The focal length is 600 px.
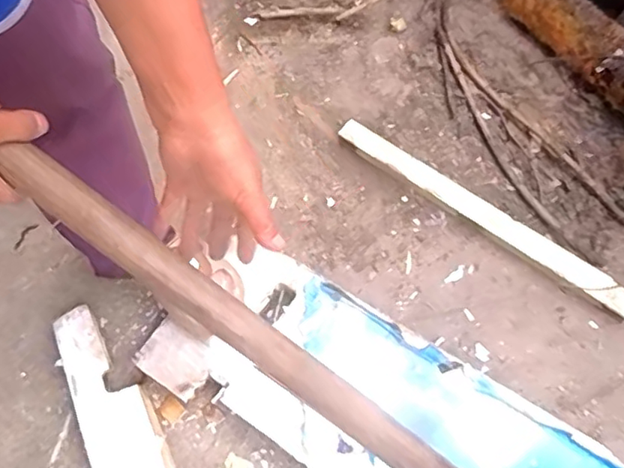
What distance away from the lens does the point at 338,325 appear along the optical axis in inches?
31.37

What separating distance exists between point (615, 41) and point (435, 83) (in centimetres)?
27.5

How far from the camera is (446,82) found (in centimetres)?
101.5

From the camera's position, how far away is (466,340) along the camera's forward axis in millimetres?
828

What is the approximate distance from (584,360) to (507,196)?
0.834 feet

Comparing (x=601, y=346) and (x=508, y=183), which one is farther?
(x=508, y=183)

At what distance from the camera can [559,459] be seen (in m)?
0.692

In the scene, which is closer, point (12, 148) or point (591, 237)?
point (12, 148)

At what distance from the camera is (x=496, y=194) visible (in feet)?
3.012

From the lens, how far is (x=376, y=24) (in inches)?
42.66

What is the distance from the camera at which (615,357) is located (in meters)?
0.820

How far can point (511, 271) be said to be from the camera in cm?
87.4

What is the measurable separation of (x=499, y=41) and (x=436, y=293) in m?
0.484

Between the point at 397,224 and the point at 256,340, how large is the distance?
0.486m

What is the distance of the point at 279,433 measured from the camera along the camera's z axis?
733 mm

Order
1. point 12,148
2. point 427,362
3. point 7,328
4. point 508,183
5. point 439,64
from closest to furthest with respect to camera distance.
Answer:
point 12,148, point 427,362, point 7,328, point 508,183, point 439,64

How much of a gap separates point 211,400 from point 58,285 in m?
0.286

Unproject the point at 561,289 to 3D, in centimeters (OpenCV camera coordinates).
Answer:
(34.9, 7.8, 86.1)

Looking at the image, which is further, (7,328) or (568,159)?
(568,159)

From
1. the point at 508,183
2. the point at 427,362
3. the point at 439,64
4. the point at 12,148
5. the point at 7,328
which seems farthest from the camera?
the point at 439,64

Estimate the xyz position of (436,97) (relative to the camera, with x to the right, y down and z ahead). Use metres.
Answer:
(0.207, -0.227, 1.003)

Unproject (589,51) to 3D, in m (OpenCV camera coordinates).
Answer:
(0.438, -0.291, 0.966)

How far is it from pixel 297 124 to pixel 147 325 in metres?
0.402
